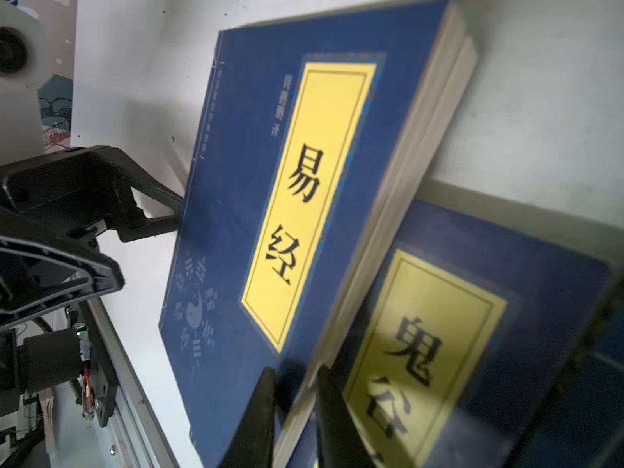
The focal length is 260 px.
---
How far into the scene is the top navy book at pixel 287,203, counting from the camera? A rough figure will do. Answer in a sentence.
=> The z-distance from the camera to the top navy book at pixel 287,203 is 4 inches.
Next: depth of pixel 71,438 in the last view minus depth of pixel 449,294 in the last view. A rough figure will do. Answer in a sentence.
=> How much farther pixel 71,438 in the last view is than pixel 449,294 in the last view from the camera: 14 inches.
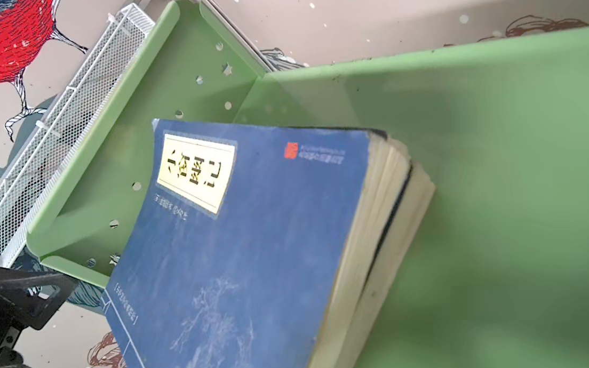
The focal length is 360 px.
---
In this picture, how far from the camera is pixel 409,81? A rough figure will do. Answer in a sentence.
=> The camera sees pixel 409,81 at a depth of 7 inches.
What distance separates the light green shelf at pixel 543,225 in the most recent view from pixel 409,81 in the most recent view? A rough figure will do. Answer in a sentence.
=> The straight-line distance between the light green shelf at pixel 543,225 in the most recent view and pixel 409,81 in the most recent view is 4 inches.
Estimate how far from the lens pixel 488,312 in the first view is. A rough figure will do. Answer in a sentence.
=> Pixel 488,312 in the first view lies at roughly 3 inches from the camera.
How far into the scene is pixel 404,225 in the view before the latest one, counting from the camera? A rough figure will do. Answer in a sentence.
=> The range from the camera to pixel 404,225 in the view before the latest one is 3 inches.
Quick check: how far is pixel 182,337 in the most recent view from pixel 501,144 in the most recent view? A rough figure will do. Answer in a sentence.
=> In the real scene, pixel 182,337 in the most recent view and pixel 501,144 in the most recent view are separated by 6 inches, point to point.
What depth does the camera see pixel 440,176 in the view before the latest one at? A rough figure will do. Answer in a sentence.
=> Relative to the camera, pixel 440,176 in the view before the latest one sits at a depth of 3 inches.
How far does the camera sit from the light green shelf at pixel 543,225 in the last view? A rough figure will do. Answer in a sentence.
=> Measured from the camera, the light green shelf at pixel 543,225 in the last view is 5 inches away.
